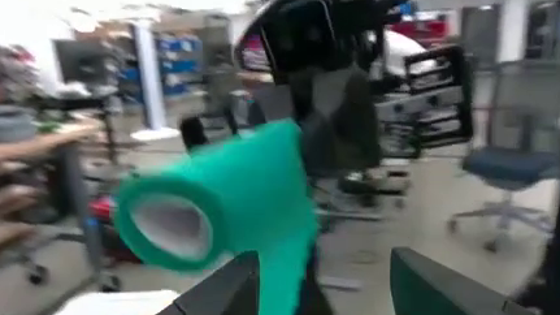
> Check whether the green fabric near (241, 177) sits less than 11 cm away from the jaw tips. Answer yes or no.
Yes.
